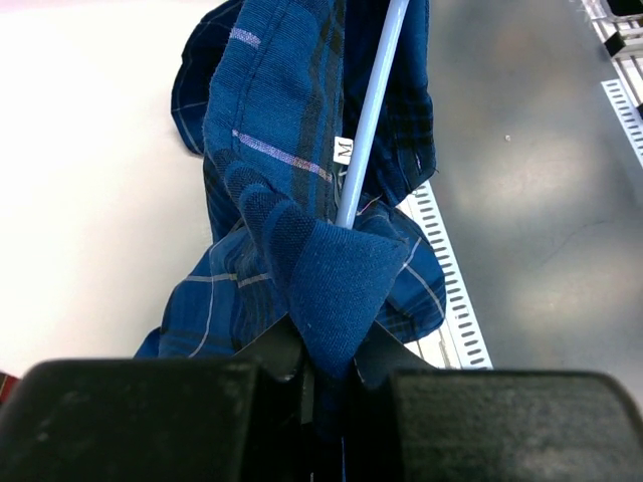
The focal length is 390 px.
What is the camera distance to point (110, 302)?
433 mm

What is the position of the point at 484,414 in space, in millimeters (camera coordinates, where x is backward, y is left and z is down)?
(-32, -13, 14)

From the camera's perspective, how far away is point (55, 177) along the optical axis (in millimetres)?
463

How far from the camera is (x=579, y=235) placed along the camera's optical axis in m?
0.539

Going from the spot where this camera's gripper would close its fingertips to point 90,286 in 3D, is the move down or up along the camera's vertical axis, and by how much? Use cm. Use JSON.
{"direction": "down", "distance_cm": 3.1}

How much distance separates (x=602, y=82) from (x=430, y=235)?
1.348 ft

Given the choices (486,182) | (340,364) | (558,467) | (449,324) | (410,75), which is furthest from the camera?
(486,182)

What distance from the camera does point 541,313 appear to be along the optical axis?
50.0 cm

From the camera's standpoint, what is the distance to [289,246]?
83mm

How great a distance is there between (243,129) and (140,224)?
1.332 feet

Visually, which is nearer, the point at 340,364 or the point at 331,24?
the point at 340,364

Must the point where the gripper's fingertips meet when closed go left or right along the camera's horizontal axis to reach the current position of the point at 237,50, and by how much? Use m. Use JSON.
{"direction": "left", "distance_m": 0.026}

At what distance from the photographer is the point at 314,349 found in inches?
3.28

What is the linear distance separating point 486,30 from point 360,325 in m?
0.690

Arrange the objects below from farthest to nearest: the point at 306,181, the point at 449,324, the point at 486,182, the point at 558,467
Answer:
the point at 486,182 > the point at 449,324 > the point at 306,181 > the point at 558,467

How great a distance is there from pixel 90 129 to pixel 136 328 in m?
0.257

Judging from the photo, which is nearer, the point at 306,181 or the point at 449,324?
the point at 306,181

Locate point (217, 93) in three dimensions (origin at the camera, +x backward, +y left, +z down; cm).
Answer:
(-10.6, 3.0, -4.0)

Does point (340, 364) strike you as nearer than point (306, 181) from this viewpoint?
Yes

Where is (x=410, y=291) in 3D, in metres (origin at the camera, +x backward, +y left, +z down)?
(-0.468, -0.100, 0.060)

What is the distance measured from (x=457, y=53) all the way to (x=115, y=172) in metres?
0.518

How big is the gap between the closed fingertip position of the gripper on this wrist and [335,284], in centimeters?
6.8

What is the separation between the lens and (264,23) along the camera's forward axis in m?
0.111

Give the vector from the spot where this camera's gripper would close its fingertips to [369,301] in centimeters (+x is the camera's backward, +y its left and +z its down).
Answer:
(6.5, -0.8, -0.6)

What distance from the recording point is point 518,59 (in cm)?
61.3

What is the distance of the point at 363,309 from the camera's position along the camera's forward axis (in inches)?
3.30

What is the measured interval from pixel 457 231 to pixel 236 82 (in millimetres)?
454
